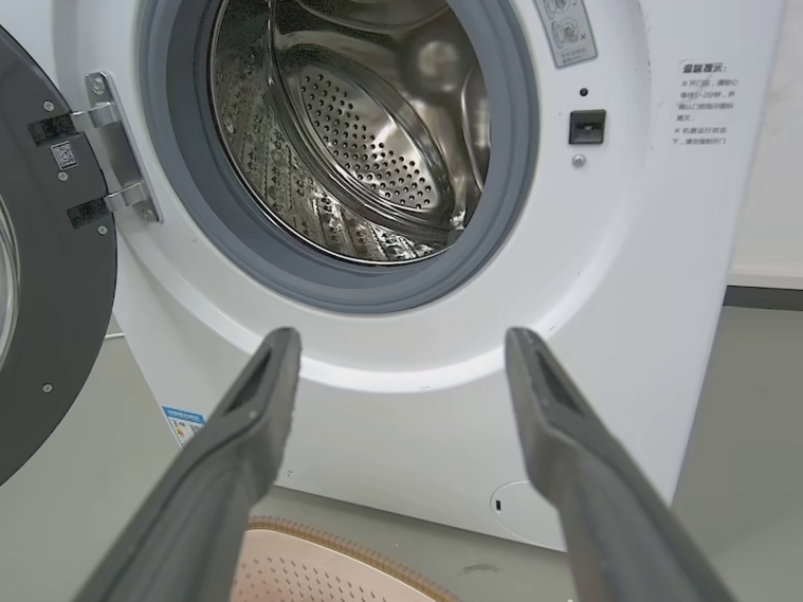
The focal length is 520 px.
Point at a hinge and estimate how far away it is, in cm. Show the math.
Location: (97, 122)
Opposite edges: (84, 80), (130, 208)
Size in pixels = √((130 - 84)² + (208 - 80)²) = 136 px
Actual size ≈ 11.8 cm
Depth = focal length × actual size / size in pixels = 520 × 11.8 / 136 = 45.1 cm
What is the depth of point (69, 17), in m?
0.432
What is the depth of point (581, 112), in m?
0.343
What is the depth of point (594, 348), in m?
0.414
